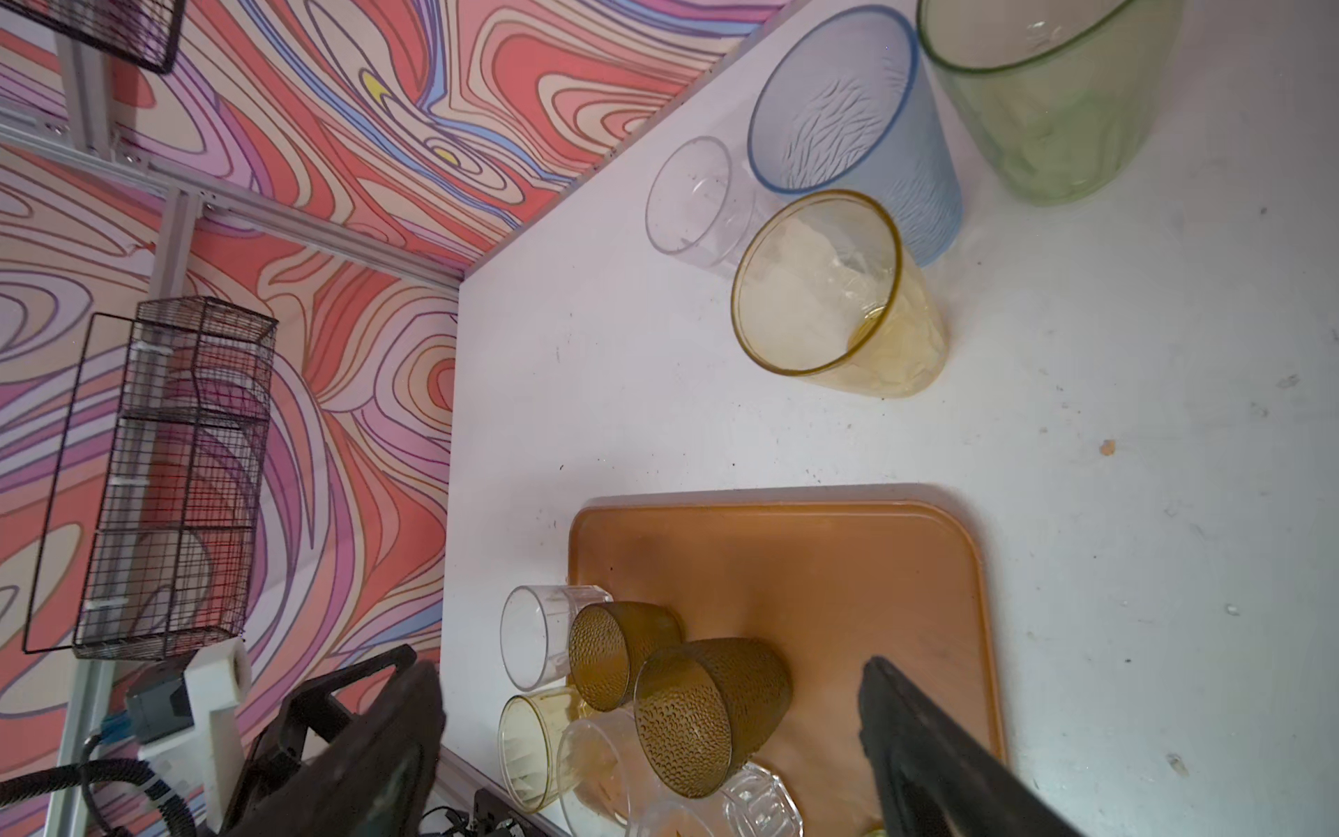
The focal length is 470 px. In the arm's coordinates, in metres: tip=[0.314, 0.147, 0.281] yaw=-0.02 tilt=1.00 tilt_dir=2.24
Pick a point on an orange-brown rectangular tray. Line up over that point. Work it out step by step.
Orange-brown rectangular tray: at (848, 582)
Where the gripper would land: (949, 586)
Offset right in the picture: about -0.060 m
Offset up in the picture: about -0.001 m
Picture right, in the arm's axes = (cos(yaw), sin(yaw)) = (cos(-0.02), sin(-0.02)) = (1.000, -0.020)
Picture up, in the arm's axes = (-sin(yaw), cos(yaw)) = (0.020, 1.000)
Move = offset right * picture right + offset up * picture up = -0.060 * (1.000, -0.020) + (-0.001) * (0.020, 1.000) = (-0.060, 0.000) m
Goal = tip + move = (0.314, 0.147) + (-0.060, 0.000) = (0.254, 0.147) m
Length of the move = sqrt((-0.060)^2 + 0.000^2) = 0.060 m
Already lined up (within 0.02 m)? 0.060 >= 0.02, so no
